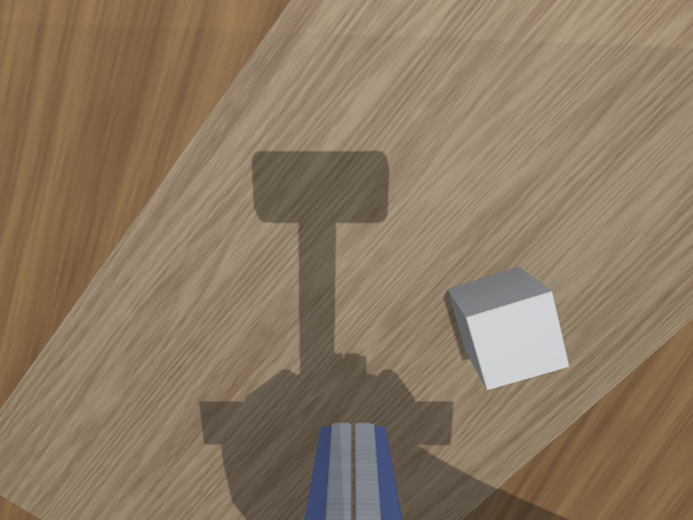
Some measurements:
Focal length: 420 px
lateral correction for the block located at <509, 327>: 5.5 centimetres to the right.
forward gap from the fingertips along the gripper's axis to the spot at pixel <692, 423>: 5.9 centimetres.
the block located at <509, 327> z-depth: 14.9 centimetres.
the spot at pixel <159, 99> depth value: 16.0 centimetres.
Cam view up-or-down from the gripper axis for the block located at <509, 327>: Up.
